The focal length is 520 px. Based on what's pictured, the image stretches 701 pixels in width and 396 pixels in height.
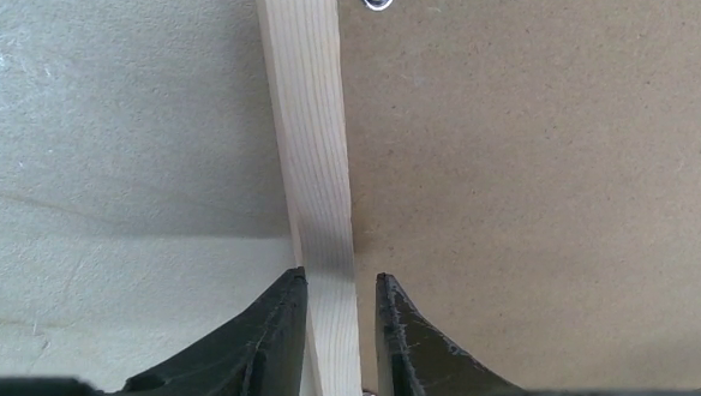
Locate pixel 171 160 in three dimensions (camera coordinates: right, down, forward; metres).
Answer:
(-0.047, -0.010, 0.136)

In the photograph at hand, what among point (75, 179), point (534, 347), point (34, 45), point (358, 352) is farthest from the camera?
point (534, 347)

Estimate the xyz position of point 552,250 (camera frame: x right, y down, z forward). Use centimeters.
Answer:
(7.4, 1.9, 18.5)

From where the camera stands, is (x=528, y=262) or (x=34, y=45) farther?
(x=528, y=262)

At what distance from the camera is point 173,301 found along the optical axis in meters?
0.164

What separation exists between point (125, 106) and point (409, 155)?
0.074 meters

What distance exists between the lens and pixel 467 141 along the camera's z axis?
0.480 feet

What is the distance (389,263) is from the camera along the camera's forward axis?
0.168 m

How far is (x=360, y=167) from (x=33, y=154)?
8.1cm

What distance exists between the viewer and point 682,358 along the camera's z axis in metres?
0.272

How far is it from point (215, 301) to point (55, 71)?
0.278ft

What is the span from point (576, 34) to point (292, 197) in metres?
0.088

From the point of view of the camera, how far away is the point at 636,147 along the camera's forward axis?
165 mm

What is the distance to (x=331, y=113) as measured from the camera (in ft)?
0.417

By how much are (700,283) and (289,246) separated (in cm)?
19.3

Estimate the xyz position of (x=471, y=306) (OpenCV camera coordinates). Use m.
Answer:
(0.046, 0.041, 0.192)

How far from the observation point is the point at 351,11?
0.117 meters

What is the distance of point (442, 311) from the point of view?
18.9cm

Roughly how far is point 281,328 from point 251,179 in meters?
0.056

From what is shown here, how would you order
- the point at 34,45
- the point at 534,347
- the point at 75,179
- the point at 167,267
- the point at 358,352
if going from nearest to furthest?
the point at 34,45
the point at 75,179
the point at 167,267
the point at 358,352
the point at 534,347

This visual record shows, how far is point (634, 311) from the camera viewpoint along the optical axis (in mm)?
228

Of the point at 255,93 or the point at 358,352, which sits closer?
the point at 255,93
